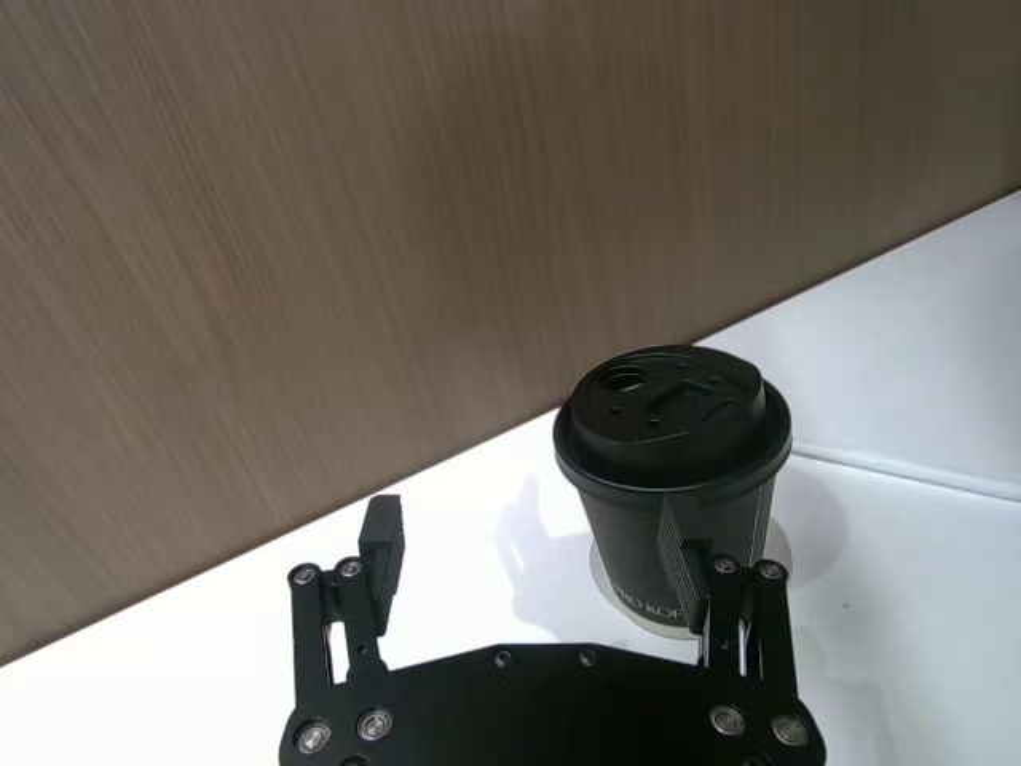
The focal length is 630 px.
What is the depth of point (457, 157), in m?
0.346
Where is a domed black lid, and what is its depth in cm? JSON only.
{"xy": [667, 418], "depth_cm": 21.1}
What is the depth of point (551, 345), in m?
0.423
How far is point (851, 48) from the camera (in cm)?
44.3
